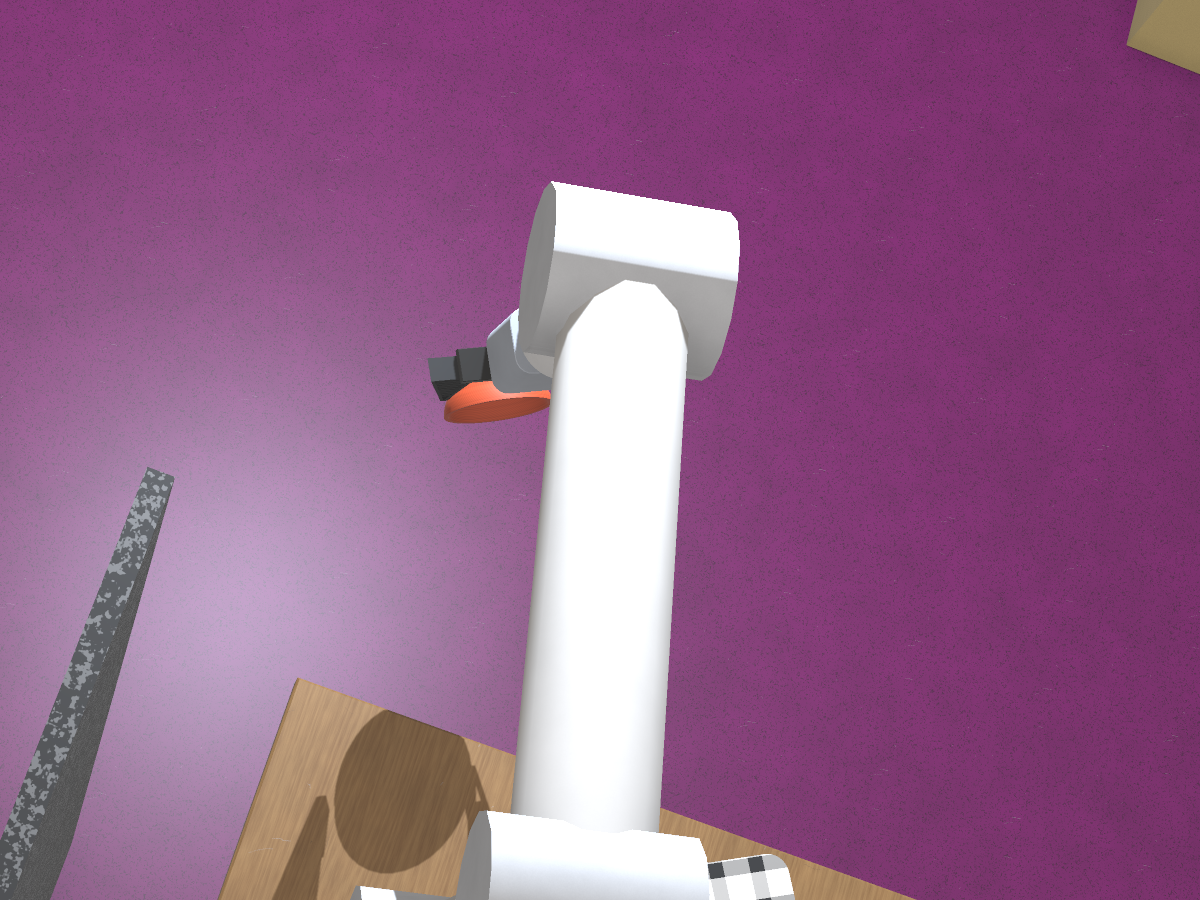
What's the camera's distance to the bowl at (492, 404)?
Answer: 214 cm.
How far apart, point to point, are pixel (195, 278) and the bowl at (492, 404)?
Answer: 113 cm.
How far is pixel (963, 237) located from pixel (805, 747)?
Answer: 68 cm.
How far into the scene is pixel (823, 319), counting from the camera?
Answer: 337 cm.
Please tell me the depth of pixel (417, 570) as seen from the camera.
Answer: 314 cm.
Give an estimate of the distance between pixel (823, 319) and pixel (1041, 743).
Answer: 55 cm.
